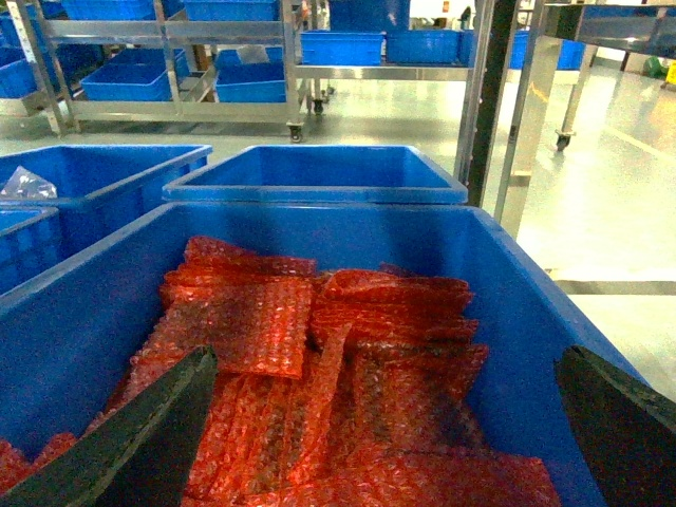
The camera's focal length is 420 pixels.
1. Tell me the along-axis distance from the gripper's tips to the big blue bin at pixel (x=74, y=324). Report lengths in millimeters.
About 154mm.
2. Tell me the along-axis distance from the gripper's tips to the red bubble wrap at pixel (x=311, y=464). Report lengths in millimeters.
About 70mm.
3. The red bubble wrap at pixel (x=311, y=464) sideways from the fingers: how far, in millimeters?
30mm to the left.
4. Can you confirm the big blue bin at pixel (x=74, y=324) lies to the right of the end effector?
Nope.
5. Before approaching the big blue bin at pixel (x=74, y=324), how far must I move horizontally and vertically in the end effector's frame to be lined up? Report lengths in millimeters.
204mm to the left, then 117mm down.
